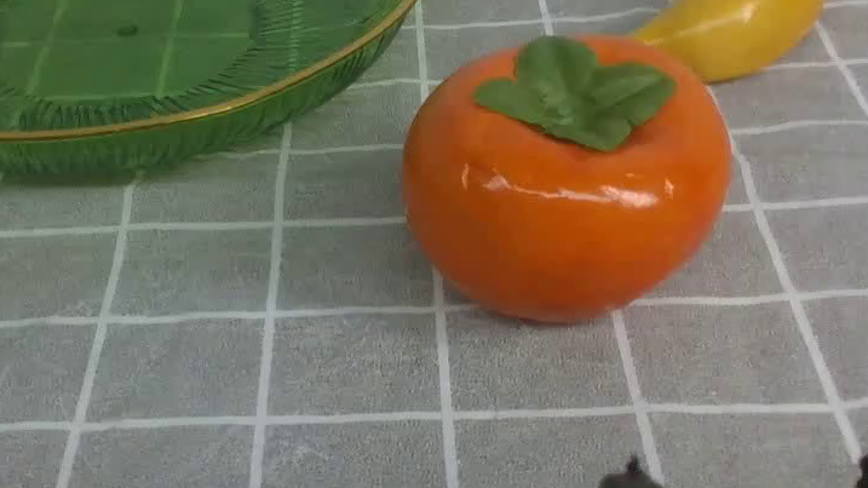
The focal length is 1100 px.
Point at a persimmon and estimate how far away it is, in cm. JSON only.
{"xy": [565, 185], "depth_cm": 25.2}
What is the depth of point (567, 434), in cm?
27.0
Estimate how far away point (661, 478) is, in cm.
25.8
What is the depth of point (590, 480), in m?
0.259
